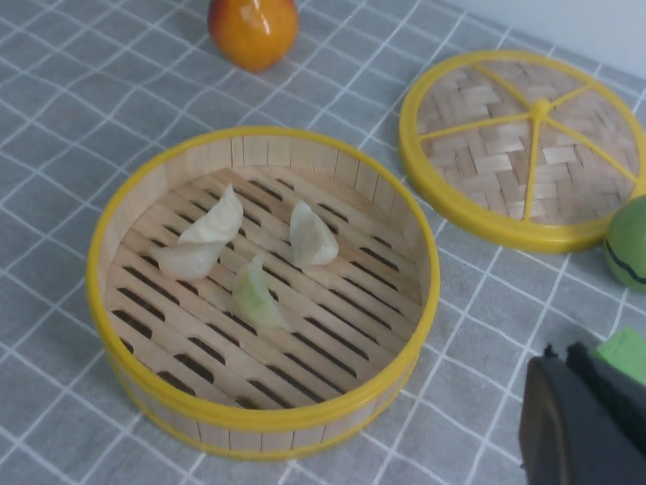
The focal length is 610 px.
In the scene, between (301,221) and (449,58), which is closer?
(301,221)

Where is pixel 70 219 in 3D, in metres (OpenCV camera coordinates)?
(-0.199, -0.018, 0.484)

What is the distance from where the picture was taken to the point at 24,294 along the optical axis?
441mm

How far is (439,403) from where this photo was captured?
416mm

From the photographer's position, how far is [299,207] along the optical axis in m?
0.459

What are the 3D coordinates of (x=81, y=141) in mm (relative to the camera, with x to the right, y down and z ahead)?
(-211, -88, 537)

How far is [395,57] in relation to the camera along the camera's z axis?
2.090 feet

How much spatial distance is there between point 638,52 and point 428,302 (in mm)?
419

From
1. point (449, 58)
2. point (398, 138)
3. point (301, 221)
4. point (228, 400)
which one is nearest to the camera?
point (228, 400)

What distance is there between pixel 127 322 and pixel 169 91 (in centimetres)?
26.1

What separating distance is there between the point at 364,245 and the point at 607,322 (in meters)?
0.195

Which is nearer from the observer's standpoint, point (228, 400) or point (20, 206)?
point (228, 400)

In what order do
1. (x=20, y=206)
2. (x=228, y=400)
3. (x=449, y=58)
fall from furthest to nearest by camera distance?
(x=449, y=58) > (x=20, y=206) > (x=228, y=400)

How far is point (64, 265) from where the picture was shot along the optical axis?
45.8cm

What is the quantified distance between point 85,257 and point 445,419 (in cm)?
28.8

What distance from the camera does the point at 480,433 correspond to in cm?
40.5

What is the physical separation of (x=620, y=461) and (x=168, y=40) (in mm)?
627

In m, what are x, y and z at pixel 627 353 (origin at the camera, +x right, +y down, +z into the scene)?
(0.205, 0.075, 0.412)

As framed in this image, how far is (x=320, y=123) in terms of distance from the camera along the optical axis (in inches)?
22.34

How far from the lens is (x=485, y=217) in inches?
19.66

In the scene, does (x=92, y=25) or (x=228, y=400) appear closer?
(x=228, y=400)

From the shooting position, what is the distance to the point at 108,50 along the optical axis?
611mm

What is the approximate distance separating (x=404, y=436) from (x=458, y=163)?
243 mm
